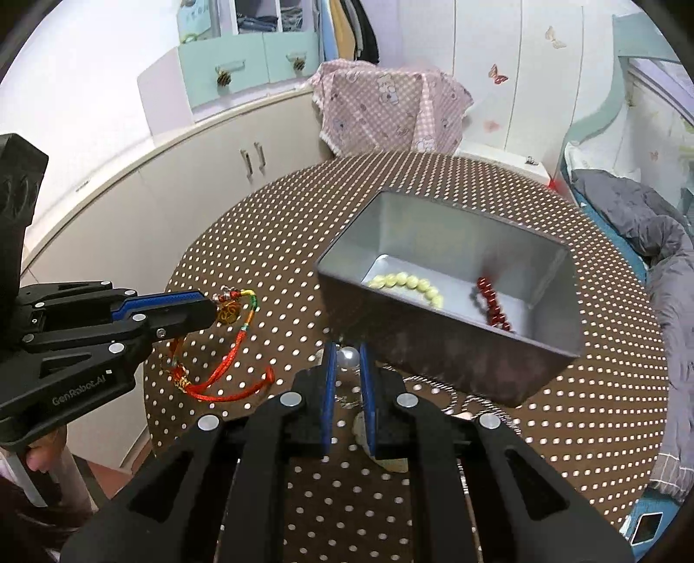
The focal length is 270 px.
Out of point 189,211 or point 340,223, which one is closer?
point 340,223

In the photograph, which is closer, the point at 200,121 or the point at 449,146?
the point at 200,121

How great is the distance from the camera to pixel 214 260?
24.8 cm

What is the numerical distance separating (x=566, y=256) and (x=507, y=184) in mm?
249

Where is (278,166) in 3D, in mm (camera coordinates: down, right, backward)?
(-433, -252, -918)

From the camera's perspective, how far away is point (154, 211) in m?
0.552

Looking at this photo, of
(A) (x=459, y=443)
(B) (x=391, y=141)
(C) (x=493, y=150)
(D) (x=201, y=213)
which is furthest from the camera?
(C) (x=493, y=150)

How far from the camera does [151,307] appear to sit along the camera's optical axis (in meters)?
0.106

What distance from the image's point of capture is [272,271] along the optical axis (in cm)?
23.0

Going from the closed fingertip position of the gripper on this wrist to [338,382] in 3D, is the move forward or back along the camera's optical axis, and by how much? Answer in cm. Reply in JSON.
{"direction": "forward", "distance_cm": 3.0}

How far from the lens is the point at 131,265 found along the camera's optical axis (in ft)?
1.737

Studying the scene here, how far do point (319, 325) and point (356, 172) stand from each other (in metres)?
0.253

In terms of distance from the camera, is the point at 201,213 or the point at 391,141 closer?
the point at 201,213

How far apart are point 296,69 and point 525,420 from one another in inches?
50.23

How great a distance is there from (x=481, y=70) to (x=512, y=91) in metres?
0.217

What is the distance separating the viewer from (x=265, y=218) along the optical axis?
0.962 ft

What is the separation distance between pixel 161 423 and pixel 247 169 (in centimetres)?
83.9

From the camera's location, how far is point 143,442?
583mm

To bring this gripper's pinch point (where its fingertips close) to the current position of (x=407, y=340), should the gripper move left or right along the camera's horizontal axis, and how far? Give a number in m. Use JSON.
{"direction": "right", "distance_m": 0.031}

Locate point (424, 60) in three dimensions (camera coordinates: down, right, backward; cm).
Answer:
(-132.6, 47.3, -114.2)

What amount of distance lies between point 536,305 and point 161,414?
0.953ft

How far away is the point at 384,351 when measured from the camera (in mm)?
156

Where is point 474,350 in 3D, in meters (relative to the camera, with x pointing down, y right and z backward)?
(0.033, 0.061, -0.115)

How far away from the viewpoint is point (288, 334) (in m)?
0.188

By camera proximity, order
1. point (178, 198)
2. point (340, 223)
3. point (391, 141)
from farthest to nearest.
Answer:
point (391, 141) > point (178, 198) > point (340, 223)

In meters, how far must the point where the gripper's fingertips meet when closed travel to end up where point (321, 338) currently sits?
0.056

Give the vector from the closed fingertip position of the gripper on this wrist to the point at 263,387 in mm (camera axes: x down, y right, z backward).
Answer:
(32, -54, -29)
